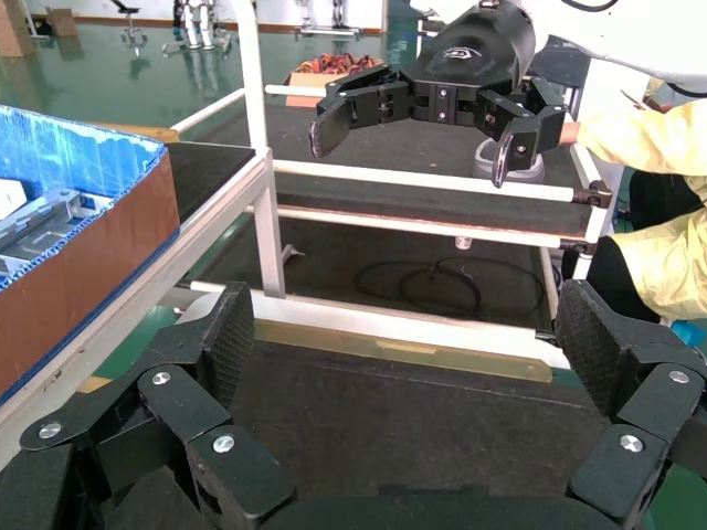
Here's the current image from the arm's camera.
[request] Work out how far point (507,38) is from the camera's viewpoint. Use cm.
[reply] roughly 33.5 centimeters
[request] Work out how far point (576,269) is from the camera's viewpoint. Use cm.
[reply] roughly 107.0 centimeters
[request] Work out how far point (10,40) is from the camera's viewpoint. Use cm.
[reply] roughly 458.8 centimeters
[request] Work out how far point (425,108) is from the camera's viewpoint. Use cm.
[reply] roughly 32.3 centimeters
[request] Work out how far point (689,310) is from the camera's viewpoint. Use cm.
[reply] roughly 127.0 centimeters
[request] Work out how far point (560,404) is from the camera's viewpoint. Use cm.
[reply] roughly 56.4 centimeters
